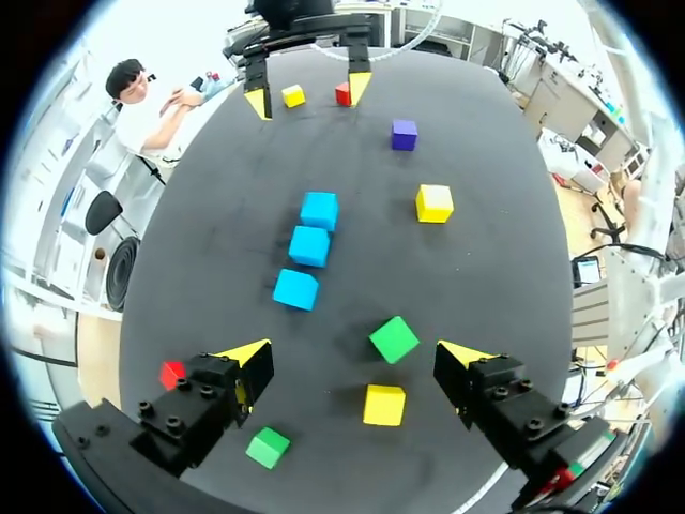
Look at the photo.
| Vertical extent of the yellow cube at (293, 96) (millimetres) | 32 |
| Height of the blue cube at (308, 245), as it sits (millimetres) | 29 |
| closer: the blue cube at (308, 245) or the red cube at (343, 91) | blue cube |
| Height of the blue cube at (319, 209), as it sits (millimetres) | 30 |
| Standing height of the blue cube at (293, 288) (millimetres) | 30 |
